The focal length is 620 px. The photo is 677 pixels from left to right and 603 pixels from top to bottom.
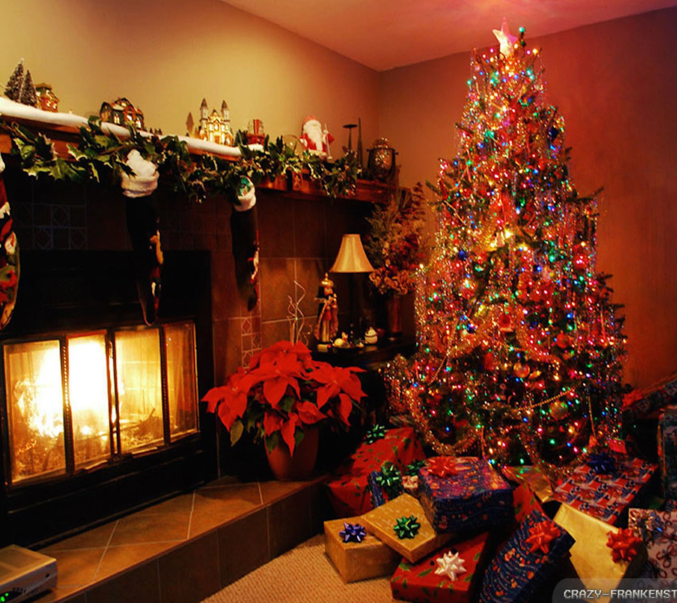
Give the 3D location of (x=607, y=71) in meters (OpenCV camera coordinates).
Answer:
(1.53, -1.31, 3.51)

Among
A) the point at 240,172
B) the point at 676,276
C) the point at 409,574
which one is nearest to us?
the point at 409,574

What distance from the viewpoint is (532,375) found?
279 centimetres

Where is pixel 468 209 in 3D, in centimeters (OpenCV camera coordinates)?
(63, -44, 299)

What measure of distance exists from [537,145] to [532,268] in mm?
591

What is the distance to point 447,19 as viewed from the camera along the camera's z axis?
339 centimetres

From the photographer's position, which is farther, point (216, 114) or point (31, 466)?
point (216, 114)

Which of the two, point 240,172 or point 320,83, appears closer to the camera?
point 240,172

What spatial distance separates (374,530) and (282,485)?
54 cm

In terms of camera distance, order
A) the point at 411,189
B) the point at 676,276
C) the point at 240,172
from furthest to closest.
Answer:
the point at 411,189, the point at 676,276, the point at 240,172

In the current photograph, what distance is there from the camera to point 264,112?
3.31 m

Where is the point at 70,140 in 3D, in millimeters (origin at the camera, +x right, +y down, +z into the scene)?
(-925, -557, 2129)

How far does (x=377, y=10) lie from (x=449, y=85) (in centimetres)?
95

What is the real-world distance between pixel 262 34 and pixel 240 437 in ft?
6.94

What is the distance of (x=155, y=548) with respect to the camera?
7.26 feet

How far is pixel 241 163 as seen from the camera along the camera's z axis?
8.85ft

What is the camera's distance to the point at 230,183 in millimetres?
2596

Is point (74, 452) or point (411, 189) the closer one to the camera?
point (74, 452)

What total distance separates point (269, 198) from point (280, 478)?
1416mm

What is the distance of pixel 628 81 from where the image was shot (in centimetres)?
345

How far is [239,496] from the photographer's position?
267cm

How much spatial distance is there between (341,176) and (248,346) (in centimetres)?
104

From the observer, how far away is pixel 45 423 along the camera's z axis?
92.3 inches
